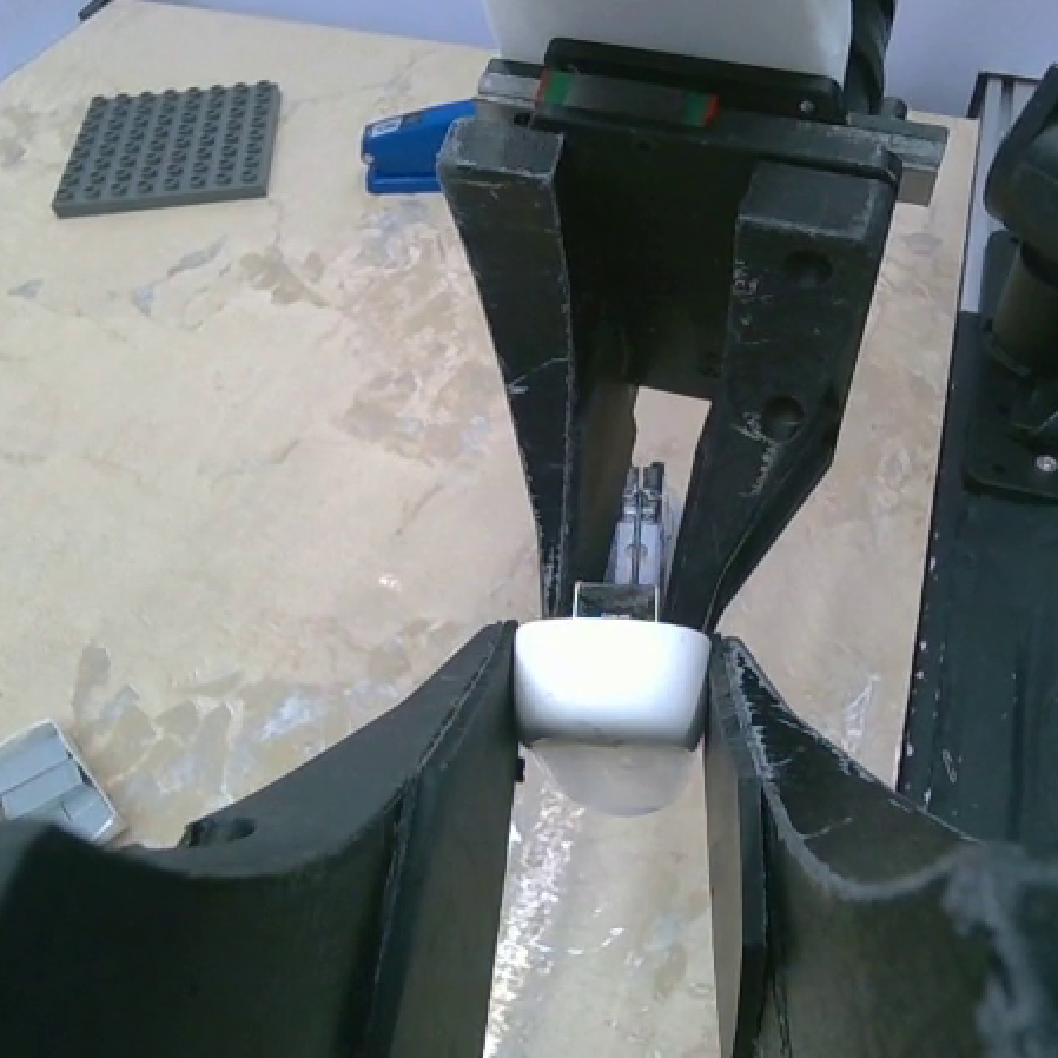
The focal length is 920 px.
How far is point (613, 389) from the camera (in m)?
0.194
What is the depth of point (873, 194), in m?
0.139
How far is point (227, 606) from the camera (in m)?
0.398
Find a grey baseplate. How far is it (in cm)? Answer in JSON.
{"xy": [194, 144], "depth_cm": 60.3}
